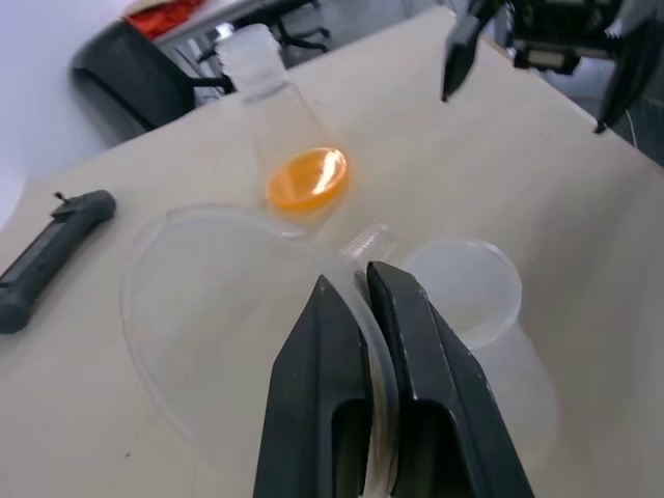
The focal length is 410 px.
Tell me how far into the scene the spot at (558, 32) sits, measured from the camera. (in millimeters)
About 239 mm.

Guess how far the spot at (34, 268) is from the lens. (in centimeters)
50.1 cm from the camera.

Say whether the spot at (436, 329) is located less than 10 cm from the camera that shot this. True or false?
True.

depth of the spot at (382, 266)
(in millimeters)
It's 85 mm away.

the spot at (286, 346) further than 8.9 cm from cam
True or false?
False.

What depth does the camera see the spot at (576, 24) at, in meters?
Depth: 0.232 m.

